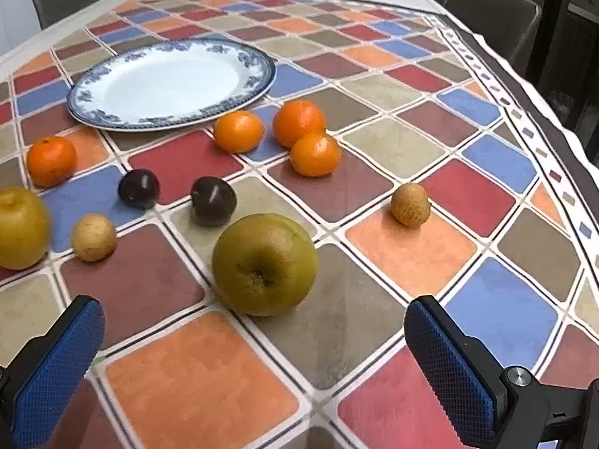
> Give your best guess for how wide the yellow-green round fruit at (264, 263) is.
A: 1.8 inches
B: 3.5 inches
A: 1.8 inches
> How far away from the viewer does the small tan fruit at (408, 202) sit?
A: 2.6 inches
B: 1.4 inches
C: 8.1 inches
D: 4.5 inches
C: 8.1 inches
> nearer the camera? the blue-and-white plate or the yellow-green round fruit at (264, 263)
A: the yellow-green round fruit
B: the blue-and-white plate
A: the yellow-green round fruit
